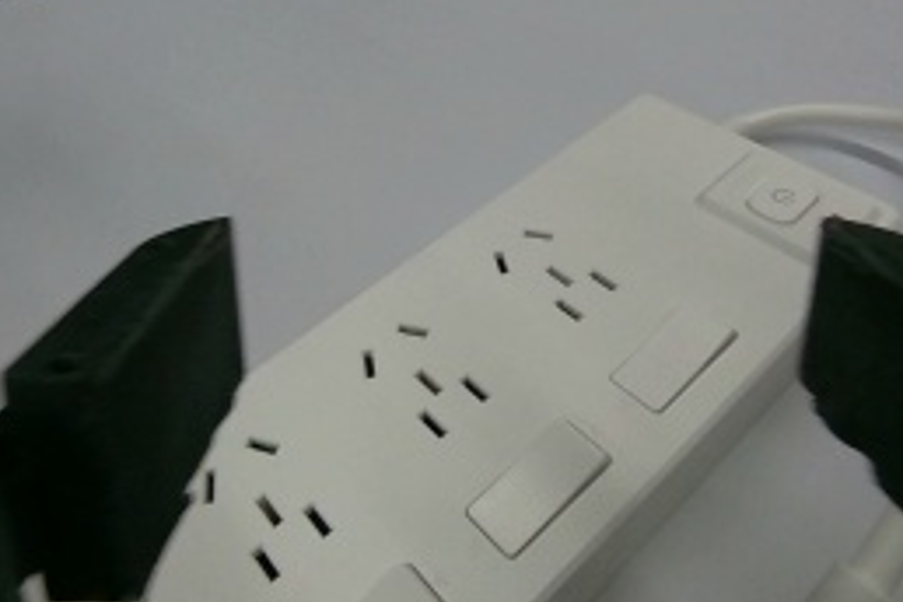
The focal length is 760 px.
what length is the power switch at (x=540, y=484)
0.029 m

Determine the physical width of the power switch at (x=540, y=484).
0.013 m

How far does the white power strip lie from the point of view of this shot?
0.163 m

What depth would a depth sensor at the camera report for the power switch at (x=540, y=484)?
0.154 m

